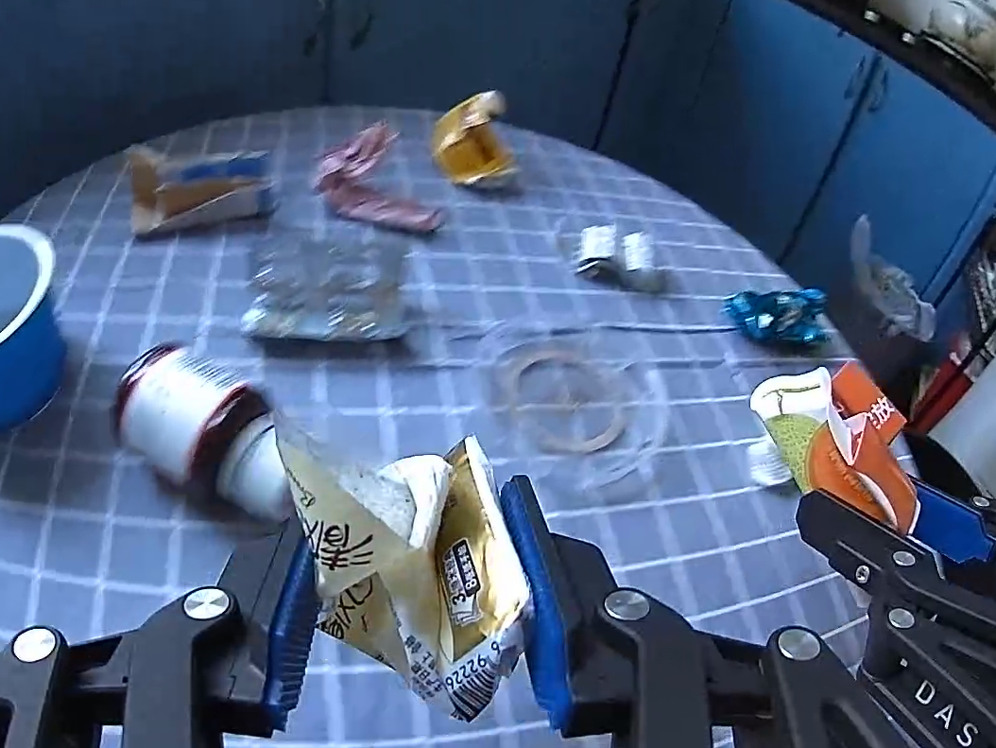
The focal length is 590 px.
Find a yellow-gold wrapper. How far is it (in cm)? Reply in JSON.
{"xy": [472, 144], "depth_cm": 35.9}
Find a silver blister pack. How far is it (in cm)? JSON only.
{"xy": [323, 290], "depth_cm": 27.3}
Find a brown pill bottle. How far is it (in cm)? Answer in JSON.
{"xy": [193, 418], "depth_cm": 17.6}
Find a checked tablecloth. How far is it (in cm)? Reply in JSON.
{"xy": [40, 602], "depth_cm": 16.3}
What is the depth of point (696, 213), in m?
0.391
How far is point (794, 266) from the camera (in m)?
1.268
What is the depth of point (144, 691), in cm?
5.7
